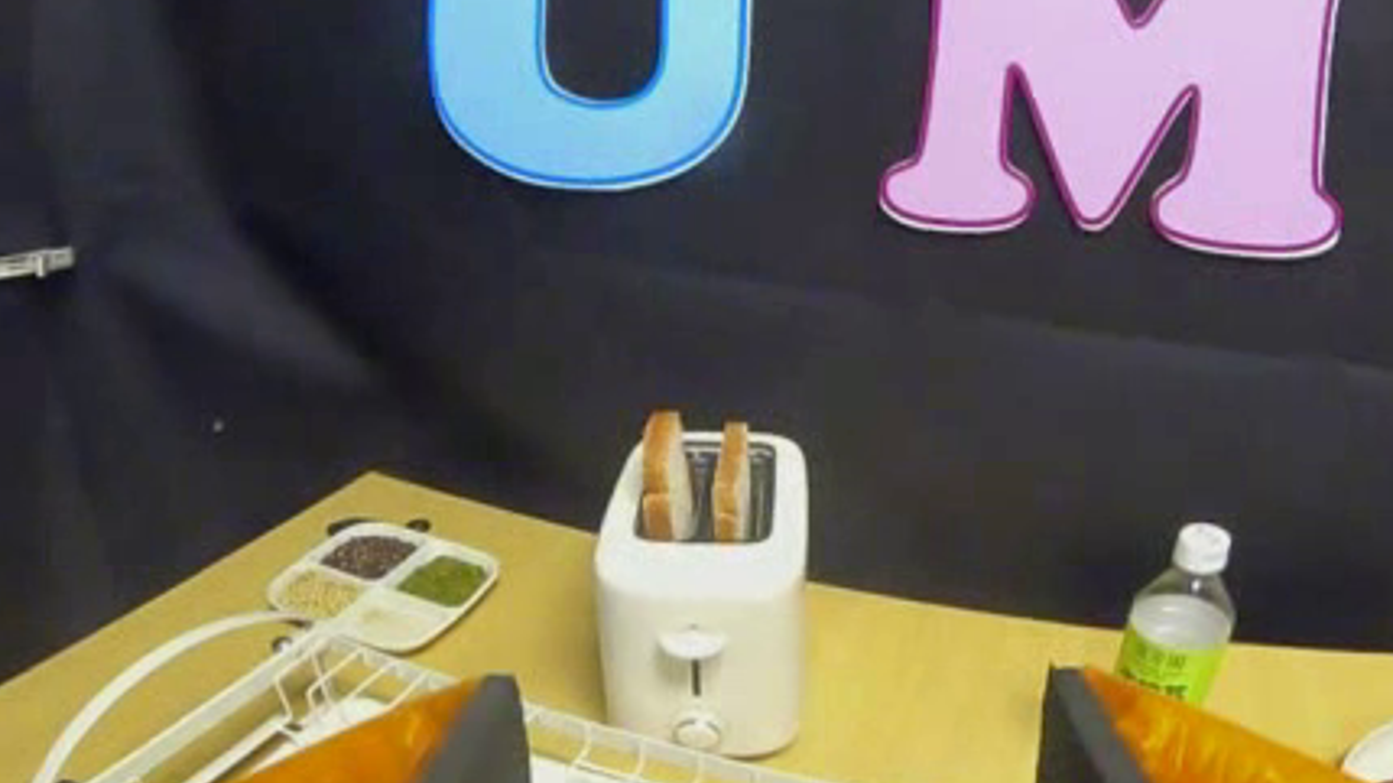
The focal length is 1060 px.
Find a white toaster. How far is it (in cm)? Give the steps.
Position in the image: (693, 596)
Edge pixels: (599, 594), (800, 594)
Apparent size = 800 − 599 = 201 px
Physical size ≈ 10.7 cm
Distance = focal length × physical size / apparent size = 1060 × 10.7 / 201 = 56.4 cm
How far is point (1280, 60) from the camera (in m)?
0.686
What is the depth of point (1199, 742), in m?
0.114
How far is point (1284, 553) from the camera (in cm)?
76.7
